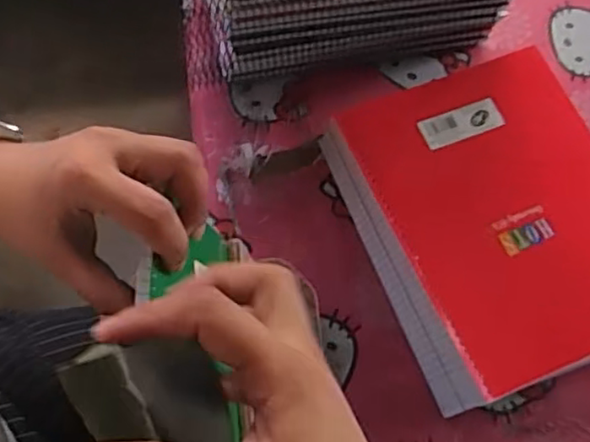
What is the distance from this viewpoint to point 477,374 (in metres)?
0.462

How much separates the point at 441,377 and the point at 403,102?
226 mm

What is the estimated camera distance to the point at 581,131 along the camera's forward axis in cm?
56.3

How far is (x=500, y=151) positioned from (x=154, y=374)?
379 mm

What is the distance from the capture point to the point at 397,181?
52.4 cm

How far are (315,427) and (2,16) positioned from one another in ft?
4.364

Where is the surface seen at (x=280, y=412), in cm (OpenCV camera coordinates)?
(-0.5, 6.6, 21.9)

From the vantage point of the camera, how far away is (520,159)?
0.542 m

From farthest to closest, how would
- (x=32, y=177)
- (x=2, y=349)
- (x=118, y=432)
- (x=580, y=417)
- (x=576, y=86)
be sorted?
(x=576, y=86) > (x=580, y=417) > (x=2, y=349) > (x=32, y=177) > (x=118, y=432)

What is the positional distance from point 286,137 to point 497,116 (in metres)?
0.177

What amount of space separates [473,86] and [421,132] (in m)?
0.064

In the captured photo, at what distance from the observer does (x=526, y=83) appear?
0.567m

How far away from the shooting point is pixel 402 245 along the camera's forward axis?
502mm

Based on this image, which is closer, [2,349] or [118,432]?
[118,432]

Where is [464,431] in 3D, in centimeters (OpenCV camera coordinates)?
(12.7, 15.9, 49.5)

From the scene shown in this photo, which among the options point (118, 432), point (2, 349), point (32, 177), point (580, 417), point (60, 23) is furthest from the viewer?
point (60, 23)

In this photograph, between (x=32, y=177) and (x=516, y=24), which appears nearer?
(x=32, y=177)

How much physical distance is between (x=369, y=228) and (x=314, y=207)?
51 millimetres

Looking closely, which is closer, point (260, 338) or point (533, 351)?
point (260, 338)

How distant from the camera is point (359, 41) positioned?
565mm

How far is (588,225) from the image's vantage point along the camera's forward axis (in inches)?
20.54

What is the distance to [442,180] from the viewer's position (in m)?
0.528

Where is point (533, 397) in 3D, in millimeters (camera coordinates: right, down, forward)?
(183, 137, 513)
